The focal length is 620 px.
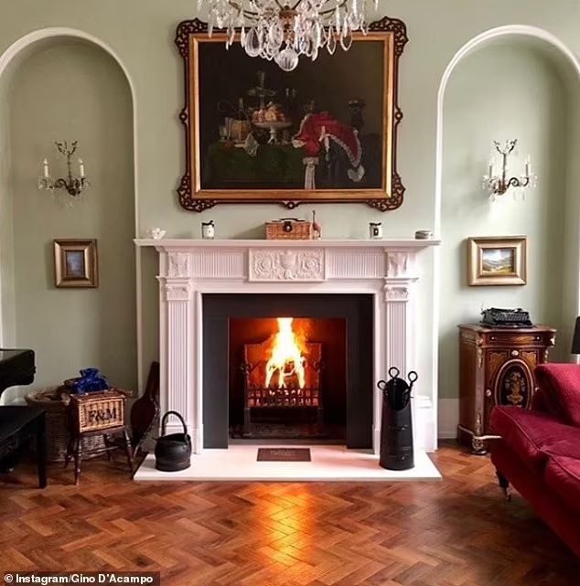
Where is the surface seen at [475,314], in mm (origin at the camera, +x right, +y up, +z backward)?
(1402, -159, -4699)

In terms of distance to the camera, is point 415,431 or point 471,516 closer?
point 471,516

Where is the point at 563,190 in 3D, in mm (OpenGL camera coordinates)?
(2048, 768, -4656)

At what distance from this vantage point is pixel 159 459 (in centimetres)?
397

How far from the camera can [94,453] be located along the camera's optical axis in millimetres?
4258

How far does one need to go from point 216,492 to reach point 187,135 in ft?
7.81

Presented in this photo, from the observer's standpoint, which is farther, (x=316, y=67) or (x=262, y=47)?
(x=316, y=67)

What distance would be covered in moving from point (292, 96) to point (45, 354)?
2619mm

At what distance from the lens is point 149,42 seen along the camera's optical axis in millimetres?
4297

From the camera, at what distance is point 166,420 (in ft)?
14.0

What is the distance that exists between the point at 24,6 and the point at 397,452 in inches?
155

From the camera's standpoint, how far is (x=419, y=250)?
169 inches

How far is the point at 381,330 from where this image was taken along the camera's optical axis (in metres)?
4.31

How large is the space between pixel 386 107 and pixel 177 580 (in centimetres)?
321

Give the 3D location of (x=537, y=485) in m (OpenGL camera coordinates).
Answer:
(1.19, -0.93, -2.99)

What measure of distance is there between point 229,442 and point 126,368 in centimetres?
95

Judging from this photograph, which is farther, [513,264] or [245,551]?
[513,264]

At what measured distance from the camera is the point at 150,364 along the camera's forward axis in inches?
175

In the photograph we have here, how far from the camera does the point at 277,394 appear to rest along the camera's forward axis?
4.73 meters

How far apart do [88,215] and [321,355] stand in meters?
2.02

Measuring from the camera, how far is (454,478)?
3906 mm
